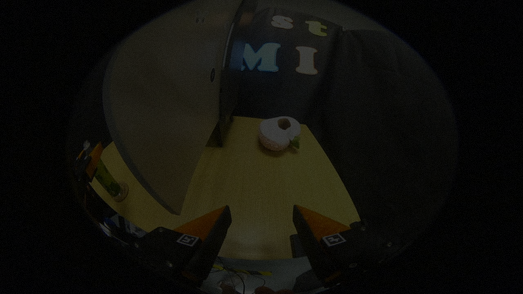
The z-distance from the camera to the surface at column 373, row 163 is 504 millimeters.
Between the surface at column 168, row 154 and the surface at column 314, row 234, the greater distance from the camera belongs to the surface at column 168, row 154.
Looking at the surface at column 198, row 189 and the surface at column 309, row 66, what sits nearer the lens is the surface at column 198, row 189.
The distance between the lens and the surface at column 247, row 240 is 202 millimeters.
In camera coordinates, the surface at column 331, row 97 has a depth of 728 millimeters.
